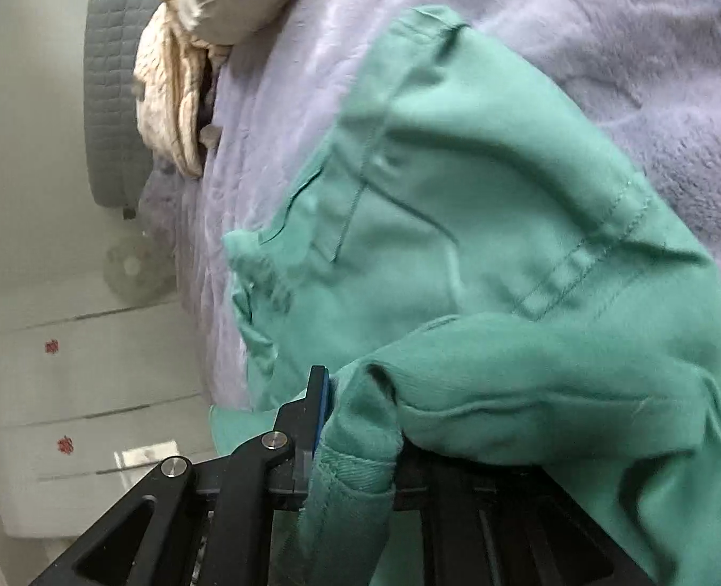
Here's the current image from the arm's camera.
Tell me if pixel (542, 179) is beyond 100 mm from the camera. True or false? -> False.
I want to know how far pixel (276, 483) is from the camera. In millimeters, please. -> I'd say 66 mm.
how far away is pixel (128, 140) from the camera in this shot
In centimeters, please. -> 117.6 cm.
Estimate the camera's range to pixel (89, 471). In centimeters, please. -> 123.8 cm, roughly.
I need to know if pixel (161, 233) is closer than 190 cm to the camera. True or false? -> True.
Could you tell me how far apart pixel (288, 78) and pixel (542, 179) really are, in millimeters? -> approx 248 mm
